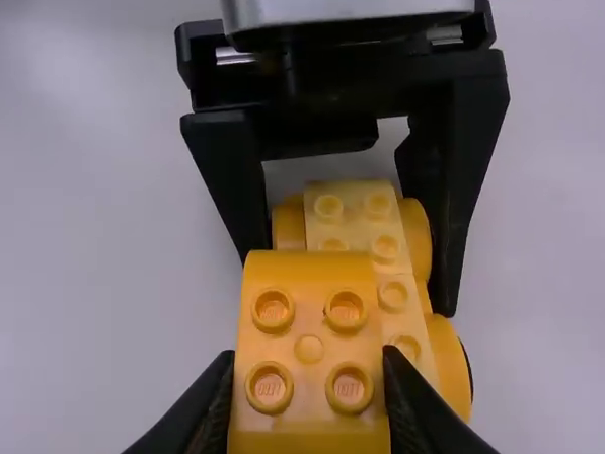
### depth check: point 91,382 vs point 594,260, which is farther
Point 594,260

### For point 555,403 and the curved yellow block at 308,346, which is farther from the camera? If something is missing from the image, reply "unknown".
Point 555,403

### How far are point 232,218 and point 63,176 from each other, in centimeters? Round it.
11 cm

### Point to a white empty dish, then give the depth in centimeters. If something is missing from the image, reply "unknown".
unknown

